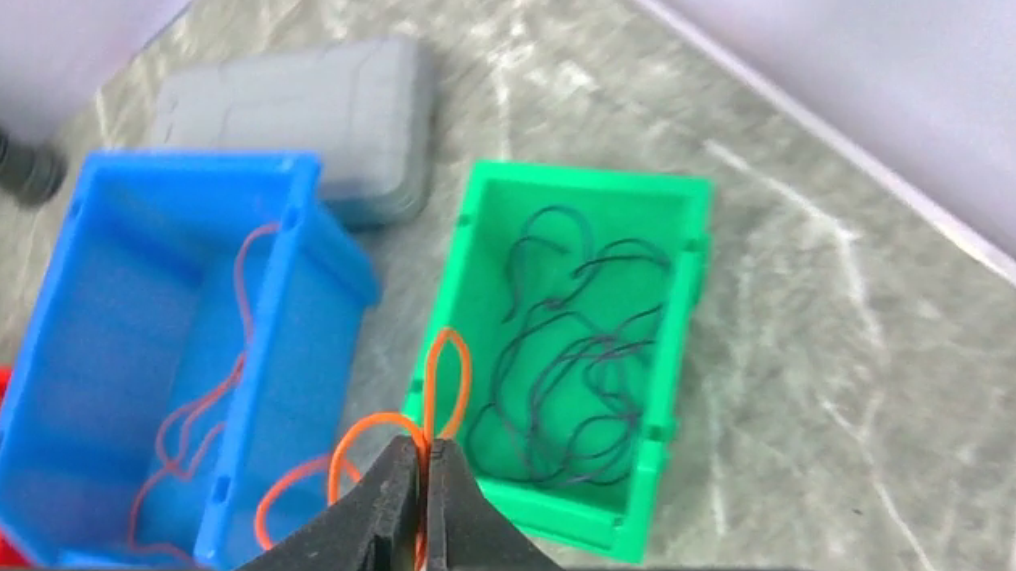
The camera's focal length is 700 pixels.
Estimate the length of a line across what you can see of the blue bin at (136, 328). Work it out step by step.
True span ≈ 17.5 cm
Opposite edges: (34, 314), (339, 413)
Span in pixels = √((339 - 34)² + (413 - 314)²) = 321 px
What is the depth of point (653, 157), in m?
0.423
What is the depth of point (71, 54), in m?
0.559
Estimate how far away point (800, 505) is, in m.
0.349
